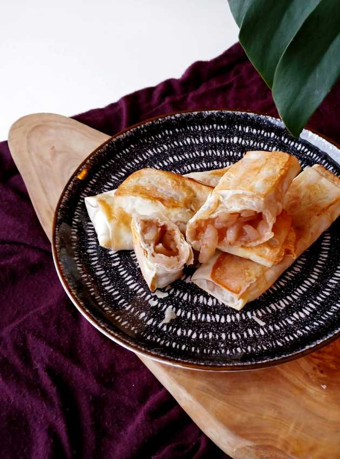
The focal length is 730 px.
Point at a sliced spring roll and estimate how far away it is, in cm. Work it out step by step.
Location: (144, 203)
Endpoints: (92, 221), (210, 187)
Size in the image = sqrt((210 - 92)^2 + (221 - 187)^2) = 123 px
Physical size ≈ 9.3 cm
Distance = focal length * physical size / size in the image = 730 * 9.3 / 123 = 55.2 cm
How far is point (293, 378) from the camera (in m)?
0.50
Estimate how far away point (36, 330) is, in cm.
55.7
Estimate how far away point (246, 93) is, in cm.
73.3
